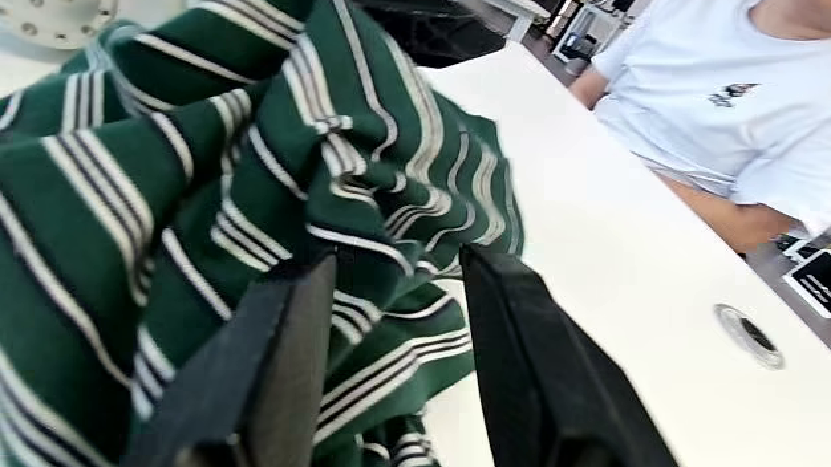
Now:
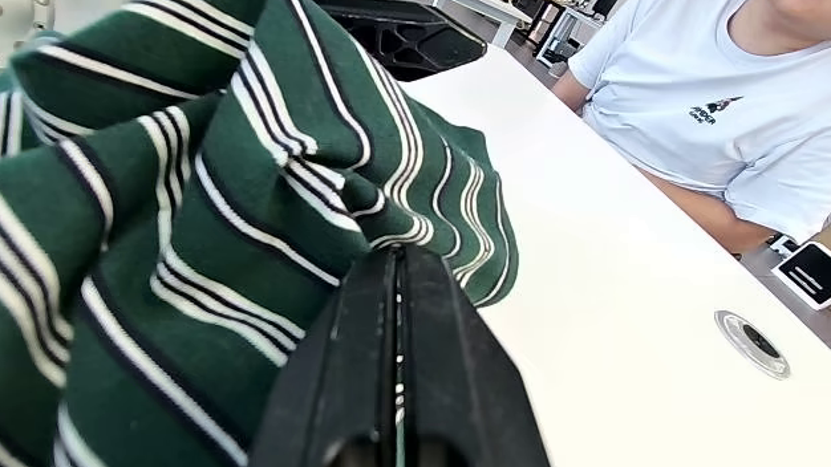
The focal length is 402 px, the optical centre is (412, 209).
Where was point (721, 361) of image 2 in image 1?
[717, 350]
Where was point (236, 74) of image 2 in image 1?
[287, 63]
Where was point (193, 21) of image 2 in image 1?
[254, 18]
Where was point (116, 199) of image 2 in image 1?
[195, 162]
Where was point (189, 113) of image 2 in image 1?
[251, 94]
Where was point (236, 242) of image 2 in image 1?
[290, 201]
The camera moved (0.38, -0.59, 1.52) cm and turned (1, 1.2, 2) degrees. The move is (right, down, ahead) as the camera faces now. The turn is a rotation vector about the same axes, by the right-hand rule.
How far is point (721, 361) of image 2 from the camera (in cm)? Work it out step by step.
Match in image 1: (717, 350)
Lens distortion: small
With the camera's turn undone = (717, 350) rotated by (-1, -1.2, -2) degrees = (710, 345)
Parallax in y = 345 − 361 = -16 px
Pixels from centre = 345 − 209 = 136 px
Depth = (focal length × move down − pixels from centre × move ahead) ÷ parallax = (402 × (-0.59) − 136 × 1.52) ÷ (-16) = (-237.18 − 206.72) ÷ (-16) = -443.9 ÷ (-16) = 27.7 cm
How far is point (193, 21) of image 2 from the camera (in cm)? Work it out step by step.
Match in image 1: (254, 18)
Lens distortion: small
With the camera's turn undone = (254, 18) rotated by (-1, -1.2, -2) degrees = (239, 31)
Parallax in x = 239 − 193 = 46 px
Pixels from centre = 239 − 412 = -173 px
Depth = (focal length × move right − pixels from centre × move ahead) ÷ parallax = (402 × 0.38 − (-173) × 1.52) ÷ 46 = (152.76 − (-262.96)) ÷ 46 = 415.72 ÷ 46 = 9.0 cm
